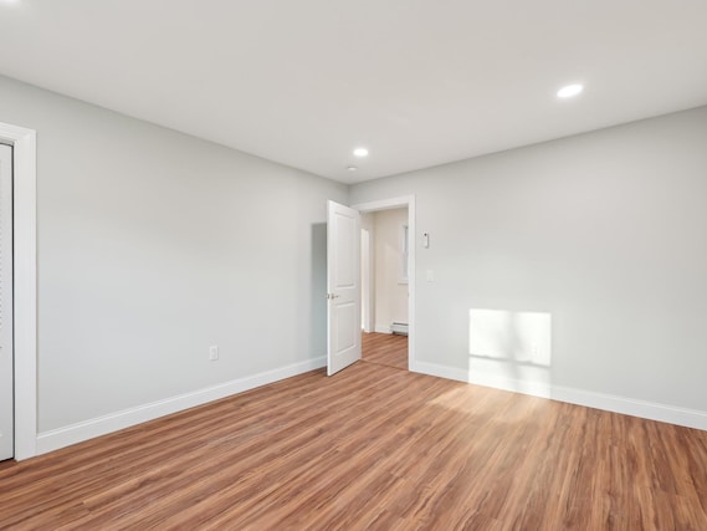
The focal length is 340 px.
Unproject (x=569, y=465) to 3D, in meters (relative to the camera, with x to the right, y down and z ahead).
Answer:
(1.39, 1.29, 2.16)

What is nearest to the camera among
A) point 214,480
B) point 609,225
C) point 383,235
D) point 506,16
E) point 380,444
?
point 506,16

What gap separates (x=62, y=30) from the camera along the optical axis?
6.00ft

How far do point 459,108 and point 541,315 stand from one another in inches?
83.3

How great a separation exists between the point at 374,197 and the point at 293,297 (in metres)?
1.76

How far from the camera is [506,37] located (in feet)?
6.06

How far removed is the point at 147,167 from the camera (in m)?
2.91

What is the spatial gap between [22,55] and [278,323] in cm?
295

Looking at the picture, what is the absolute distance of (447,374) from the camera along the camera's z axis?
3.96 meters

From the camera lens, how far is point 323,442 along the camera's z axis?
2488 mm

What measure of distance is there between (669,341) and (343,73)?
3264 mm

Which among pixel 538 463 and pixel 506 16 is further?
pixel 538 463

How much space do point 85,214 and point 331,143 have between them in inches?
84.2

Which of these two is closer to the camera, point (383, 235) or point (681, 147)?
point (681, 147)

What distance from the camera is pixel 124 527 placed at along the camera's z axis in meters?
1.67

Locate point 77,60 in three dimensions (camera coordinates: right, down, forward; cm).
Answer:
(-167, -124, 208)

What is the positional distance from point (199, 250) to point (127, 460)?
5.71ft

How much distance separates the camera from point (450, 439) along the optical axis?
2.52 m

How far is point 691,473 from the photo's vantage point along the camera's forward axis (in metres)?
2.06

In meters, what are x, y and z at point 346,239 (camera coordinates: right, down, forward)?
(-0.09, -0.34, 4.44)

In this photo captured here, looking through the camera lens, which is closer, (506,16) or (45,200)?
(506,16)

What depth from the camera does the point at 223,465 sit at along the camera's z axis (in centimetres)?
220

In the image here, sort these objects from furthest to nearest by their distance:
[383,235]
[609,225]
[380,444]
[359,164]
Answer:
[383,235] > [359,164] > [609,225] > [380,444]
